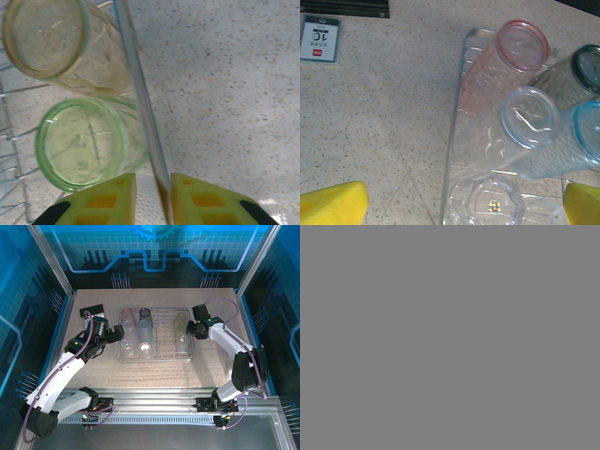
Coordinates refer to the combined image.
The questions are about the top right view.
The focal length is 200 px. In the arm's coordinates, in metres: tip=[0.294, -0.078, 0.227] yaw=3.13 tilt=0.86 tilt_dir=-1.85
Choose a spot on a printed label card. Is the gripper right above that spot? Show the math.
Printed label card: at (319, 38)
Going straight down, the gripper lands at: (421, 191)
Error right in the image: about -0.179 m
Error up in the image: about 0.225 m
Image right, in the arm's axes = (cos(yaw), sin(yaw)) = (cos(3.13), sin(3.13)) = (-1.000, 0.012)
Image up, in the arm's axes = (-sin(yaw), cos(yaw)) = (-0.012, -1.000)
Move = error right * image right + error up * image up = -0.179 * (-1.000, 0.012) + 0.225 * (-0.012, -1.000) = (0.176, -0.227) m
Goal = tip + move = (0.294, -0.078) + (0.176, -0.227) = (0.470, -0.305) m
Distance to move = sqrt(0.176^2 + (-0.227)^2) = 0.287 m
Lined up (within 0.02 m)? 0.287 >= 0.02, so no
